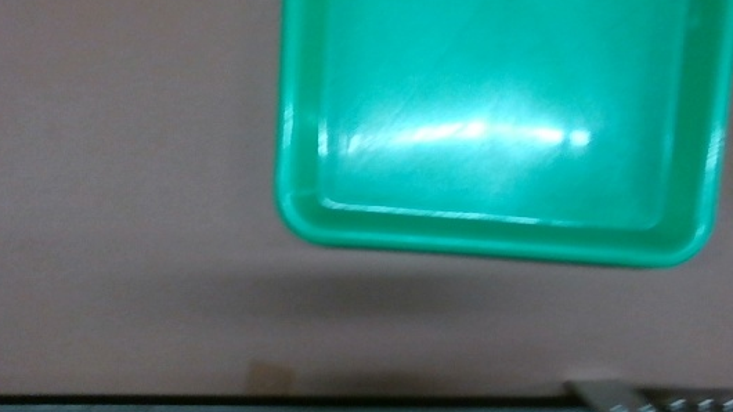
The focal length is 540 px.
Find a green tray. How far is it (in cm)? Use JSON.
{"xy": [498, 98], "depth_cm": 32.0}
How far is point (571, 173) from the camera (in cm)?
32.5
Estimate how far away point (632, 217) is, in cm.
32.8
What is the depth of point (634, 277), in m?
0.33
